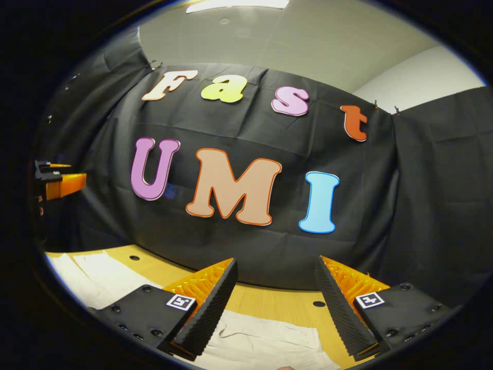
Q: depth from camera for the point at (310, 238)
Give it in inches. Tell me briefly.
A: Estimated at 24.1 inches.
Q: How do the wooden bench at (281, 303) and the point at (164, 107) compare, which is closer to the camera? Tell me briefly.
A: I'd say the wooden bench at (281, 303).
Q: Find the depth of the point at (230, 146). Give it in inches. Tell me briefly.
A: Approximately 27.3 inches.
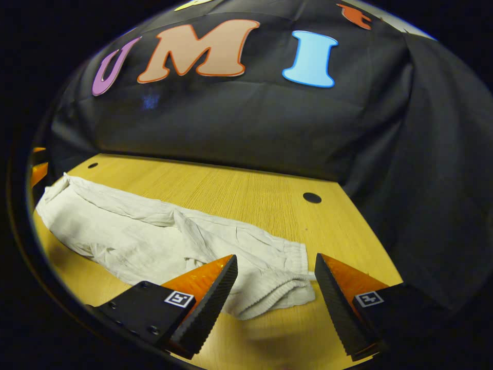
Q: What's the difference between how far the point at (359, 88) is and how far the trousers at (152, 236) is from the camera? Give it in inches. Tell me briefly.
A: The point at (359, 88) is 4.8 inches farther back.
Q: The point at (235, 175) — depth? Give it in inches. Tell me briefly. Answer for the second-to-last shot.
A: It's 26.7 inches away.
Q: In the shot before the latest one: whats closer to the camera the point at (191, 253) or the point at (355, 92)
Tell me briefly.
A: The nearer one is the point at (191, 253).
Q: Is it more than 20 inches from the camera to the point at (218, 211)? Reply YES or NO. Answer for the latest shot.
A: NO
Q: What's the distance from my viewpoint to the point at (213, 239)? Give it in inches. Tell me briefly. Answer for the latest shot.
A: Roughly 8.9 inches from the viewpoint.
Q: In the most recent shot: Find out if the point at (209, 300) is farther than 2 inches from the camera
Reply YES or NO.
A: YES
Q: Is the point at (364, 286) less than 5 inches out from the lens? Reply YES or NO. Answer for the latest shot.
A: YES
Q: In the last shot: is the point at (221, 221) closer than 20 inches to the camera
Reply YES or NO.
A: YES
